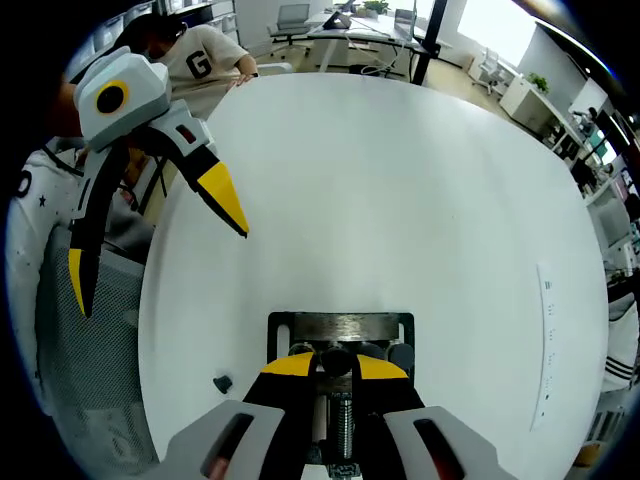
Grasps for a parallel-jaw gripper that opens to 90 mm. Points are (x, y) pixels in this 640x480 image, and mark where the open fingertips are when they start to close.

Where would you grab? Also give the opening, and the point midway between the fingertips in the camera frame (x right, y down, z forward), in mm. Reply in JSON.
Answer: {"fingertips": [[214, 390], [237, 375]], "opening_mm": 36, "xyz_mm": [-102, 127, 162]}

